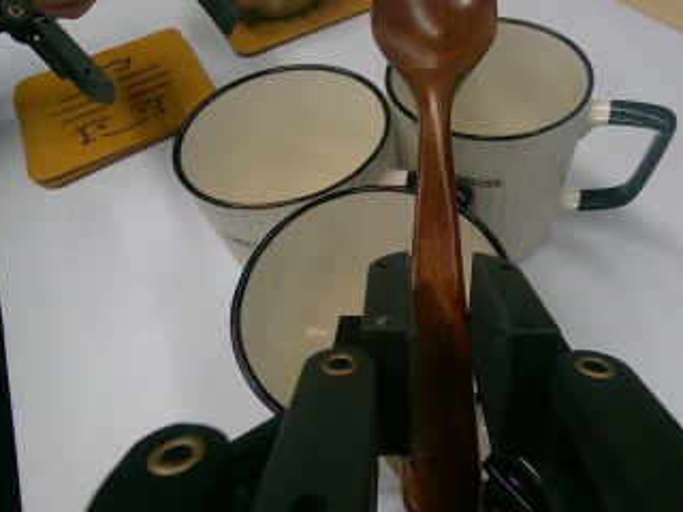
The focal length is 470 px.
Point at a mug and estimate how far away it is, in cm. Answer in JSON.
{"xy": [287, 139], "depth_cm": 23.4}
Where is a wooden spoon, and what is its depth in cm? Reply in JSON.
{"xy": [434, 35], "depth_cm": 13.5}
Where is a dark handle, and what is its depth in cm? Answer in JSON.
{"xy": [634, 114], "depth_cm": 19.1}
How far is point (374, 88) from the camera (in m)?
0.20
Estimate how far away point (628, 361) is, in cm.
22.0
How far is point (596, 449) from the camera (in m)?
0.05
